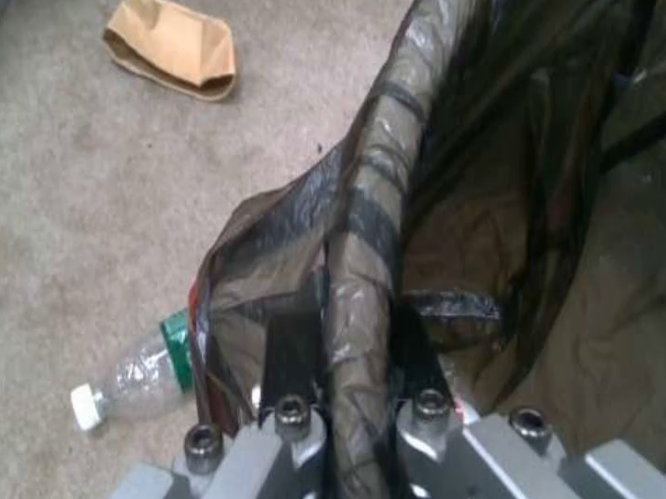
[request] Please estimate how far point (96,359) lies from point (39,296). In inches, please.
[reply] 3.7in
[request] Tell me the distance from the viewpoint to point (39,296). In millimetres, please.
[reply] 496mm
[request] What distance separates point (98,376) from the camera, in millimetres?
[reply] 467mm
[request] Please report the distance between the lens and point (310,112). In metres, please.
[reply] 0.713m
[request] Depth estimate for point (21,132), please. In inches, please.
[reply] 23.5in
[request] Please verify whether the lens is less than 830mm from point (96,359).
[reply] yes
